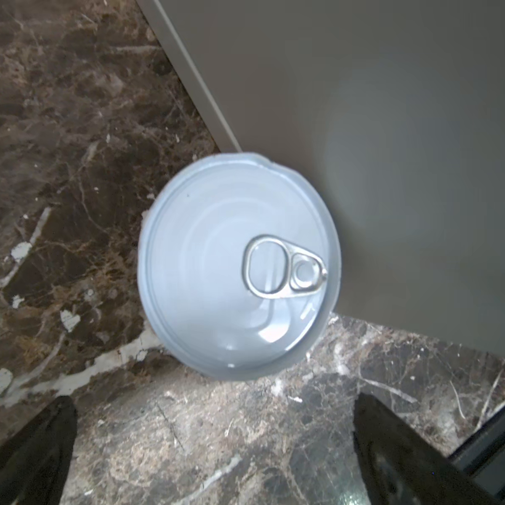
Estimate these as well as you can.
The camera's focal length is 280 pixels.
[request] To aim at the white-lidded can, where should the TCP go, across and up or down? Answer in centimetres.
[reply] Right 1.1 centimeters / up 4.4 centimeters
[request] Along the approach axis only, how far from the fingertips to the white-lidded can? Answer in centimetres.
[reply] 2.9 centimeters
